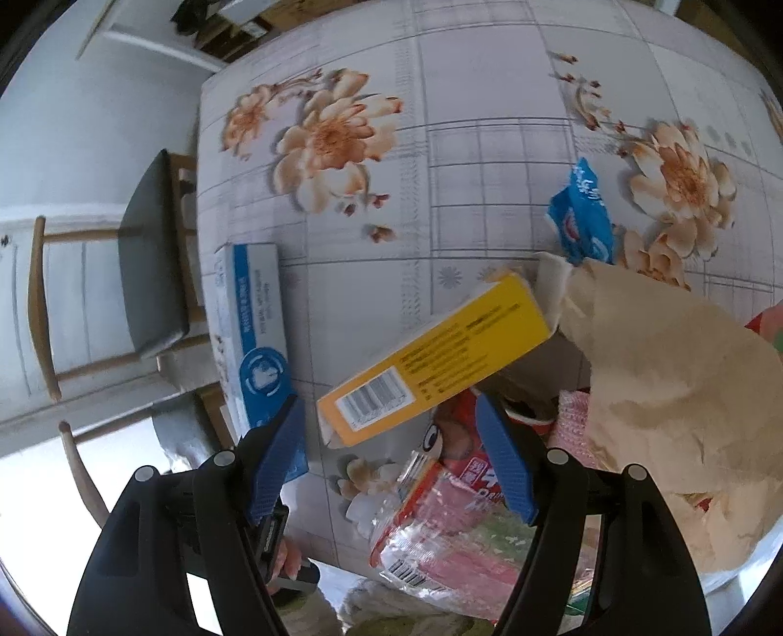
Is the breadth of the yellow box smaller than 0.06 m?
[A] Yes
[B] No
=> A
So how far away from us is the yellow box in this picture?
[A] 0.19 m
[B] 0.13 m
[C] 0.40 m
[D] 0.28 m
=> B
